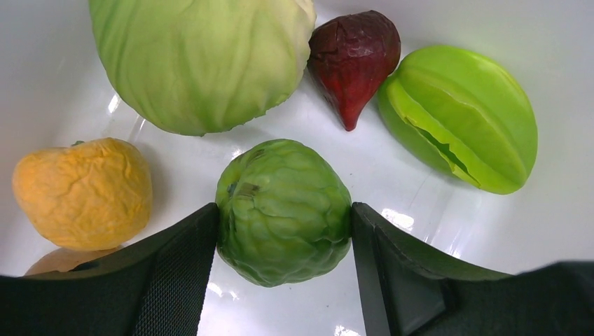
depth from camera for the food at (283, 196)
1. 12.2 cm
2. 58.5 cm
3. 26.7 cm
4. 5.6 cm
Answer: 1
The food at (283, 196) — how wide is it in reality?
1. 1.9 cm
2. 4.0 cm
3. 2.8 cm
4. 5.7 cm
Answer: 4
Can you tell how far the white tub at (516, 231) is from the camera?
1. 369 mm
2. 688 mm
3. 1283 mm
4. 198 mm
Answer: 4
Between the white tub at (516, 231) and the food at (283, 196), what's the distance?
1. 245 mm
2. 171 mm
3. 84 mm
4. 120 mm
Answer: 2
